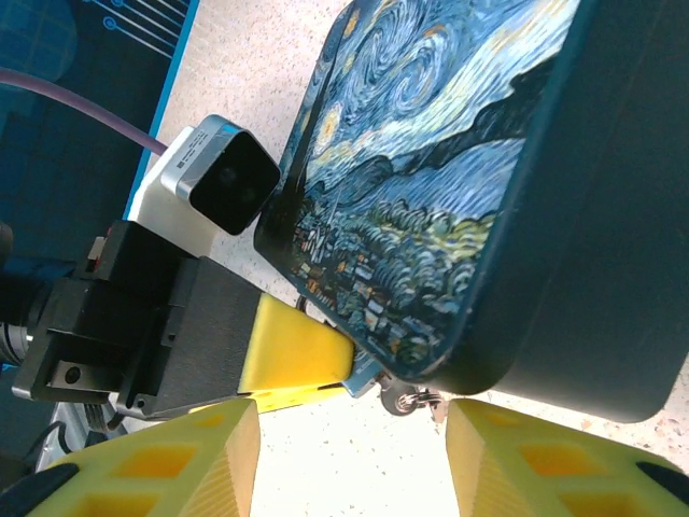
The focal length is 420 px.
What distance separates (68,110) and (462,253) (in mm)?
729

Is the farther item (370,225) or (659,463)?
(370,225)

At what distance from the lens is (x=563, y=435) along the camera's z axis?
2.81 inches

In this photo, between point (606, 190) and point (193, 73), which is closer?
point (606, 190)

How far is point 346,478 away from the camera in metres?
0.232

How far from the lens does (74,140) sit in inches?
24.83

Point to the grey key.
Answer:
(401, 400)

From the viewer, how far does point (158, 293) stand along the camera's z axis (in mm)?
165

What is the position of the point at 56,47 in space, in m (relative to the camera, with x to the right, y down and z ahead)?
(-0.414, -0.307, 0.597)

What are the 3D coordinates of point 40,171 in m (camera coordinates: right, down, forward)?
(-0.447, -0.133, 0.610)

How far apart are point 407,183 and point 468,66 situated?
29 mm

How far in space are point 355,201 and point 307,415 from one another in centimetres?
18.2

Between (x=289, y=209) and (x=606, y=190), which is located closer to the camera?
(x=606, y=190)

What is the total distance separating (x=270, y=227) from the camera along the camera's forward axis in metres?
0.201

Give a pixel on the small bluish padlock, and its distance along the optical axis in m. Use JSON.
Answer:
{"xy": [365, 375], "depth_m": 0.148}

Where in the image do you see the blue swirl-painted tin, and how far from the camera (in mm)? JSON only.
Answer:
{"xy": [431, 162], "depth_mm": 96}

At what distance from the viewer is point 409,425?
212 millimetres

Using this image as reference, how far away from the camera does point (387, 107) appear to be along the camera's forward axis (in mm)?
126

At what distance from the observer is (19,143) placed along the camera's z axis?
1.932 feet
